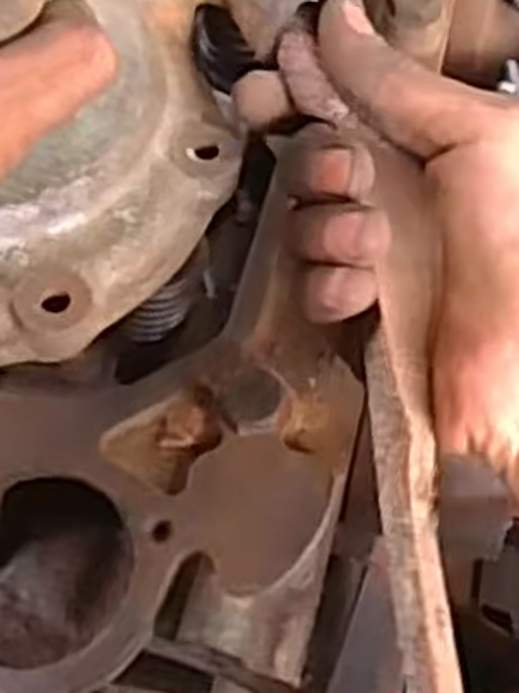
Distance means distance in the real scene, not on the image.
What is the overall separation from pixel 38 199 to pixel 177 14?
0.261 ft

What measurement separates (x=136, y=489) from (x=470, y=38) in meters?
0.22

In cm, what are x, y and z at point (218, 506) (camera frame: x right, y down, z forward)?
(-1.2, 4.5, 34.3)

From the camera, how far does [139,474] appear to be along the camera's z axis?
1.152 ft

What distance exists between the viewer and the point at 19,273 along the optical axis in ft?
0.90

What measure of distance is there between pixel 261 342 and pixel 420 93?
0.370 ft

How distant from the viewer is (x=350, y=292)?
269 mm

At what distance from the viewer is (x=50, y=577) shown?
350 millimetres

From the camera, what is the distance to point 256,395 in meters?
0.35

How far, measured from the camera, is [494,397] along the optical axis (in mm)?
289

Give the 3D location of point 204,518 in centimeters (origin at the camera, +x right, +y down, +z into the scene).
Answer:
(-1.5, 4.9, 34.2)

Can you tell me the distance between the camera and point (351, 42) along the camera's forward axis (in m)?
0.29

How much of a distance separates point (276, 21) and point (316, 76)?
0.065ft

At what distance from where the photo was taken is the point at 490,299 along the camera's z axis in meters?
0.28

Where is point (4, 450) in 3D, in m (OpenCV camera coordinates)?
(-0.076, 0.030, 0.355)

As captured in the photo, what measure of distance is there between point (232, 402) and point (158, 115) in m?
0.10

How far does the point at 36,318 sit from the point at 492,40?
0.812 ft

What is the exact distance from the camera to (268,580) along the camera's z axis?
335mm
